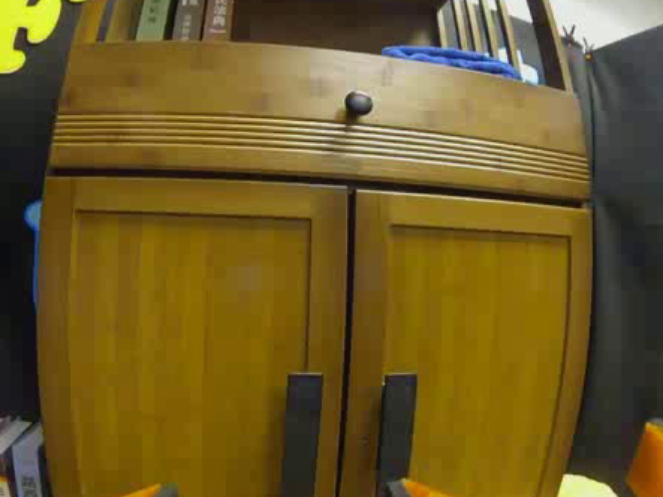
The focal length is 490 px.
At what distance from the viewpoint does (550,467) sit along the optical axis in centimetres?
47.6

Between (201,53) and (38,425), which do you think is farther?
(38,425)

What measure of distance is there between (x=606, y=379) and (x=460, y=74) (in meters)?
1.074

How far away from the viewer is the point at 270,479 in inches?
16.10

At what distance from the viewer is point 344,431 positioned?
1.407ft

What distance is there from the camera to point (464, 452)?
457mm

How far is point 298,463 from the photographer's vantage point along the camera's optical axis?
383mm

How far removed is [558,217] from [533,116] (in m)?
0.134

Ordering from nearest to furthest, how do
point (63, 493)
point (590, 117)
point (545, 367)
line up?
point (63, 493)
point (545, 367)
point (590, 117)

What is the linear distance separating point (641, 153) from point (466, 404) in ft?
3.728

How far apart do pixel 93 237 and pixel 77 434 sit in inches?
8.38

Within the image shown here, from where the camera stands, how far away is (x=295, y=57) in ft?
1.494

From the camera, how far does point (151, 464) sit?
0.387 m

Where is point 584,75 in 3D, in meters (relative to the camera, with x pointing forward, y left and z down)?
(1.280, -0.815, -0.619)

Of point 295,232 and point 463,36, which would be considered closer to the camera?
point 295,232

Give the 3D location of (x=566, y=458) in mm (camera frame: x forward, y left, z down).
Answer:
(480, -293, 283)

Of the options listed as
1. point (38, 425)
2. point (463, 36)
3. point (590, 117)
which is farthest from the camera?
point (590, 117)

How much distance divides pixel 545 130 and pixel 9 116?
0.913 metres

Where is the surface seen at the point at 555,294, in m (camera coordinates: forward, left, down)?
(0.490, -0.251, 0.055)

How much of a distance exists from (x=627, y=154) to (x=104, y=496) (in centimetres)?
148.5

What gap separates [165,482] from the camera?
0.389m

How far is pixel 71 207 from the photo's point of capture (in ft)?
1.264

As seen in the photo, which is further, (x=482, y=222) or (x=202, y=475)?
(x=482, y=222)
